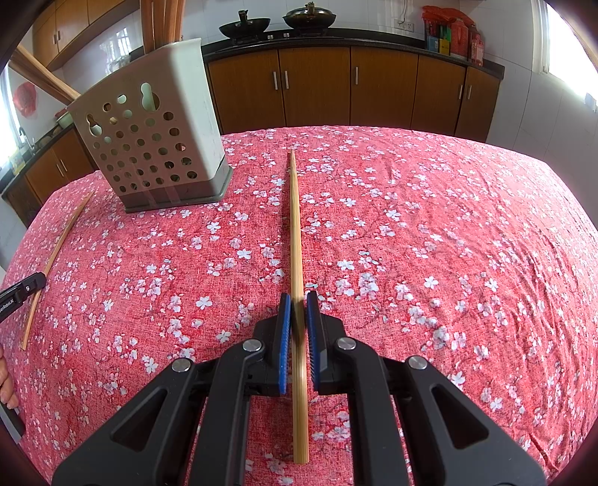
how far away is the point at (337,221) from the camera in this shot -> 17.0 cm.
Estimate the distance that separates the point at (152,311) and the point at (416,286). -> 17.3 cm.
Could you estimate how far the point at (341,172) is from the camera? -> 21.3 cm.
